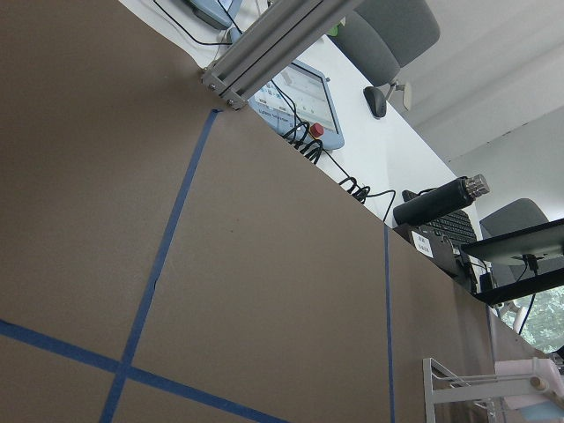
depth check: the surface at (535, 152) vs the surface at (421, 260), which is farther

The surface at (535, 152), I'd say.

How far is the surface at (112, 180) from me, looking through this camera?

Close to 15.8 in.

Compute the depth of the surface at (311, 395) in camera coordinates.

Close to 18.8 in.

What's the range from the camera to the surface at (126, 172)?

About 16.4 in.

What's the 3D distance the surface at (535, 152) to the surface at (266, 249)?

About 84.0 in apart.

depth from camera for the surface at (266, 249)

Somewhere near 20.5 in.

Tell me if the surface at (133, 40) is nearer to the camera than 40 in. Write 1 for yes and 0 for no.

1

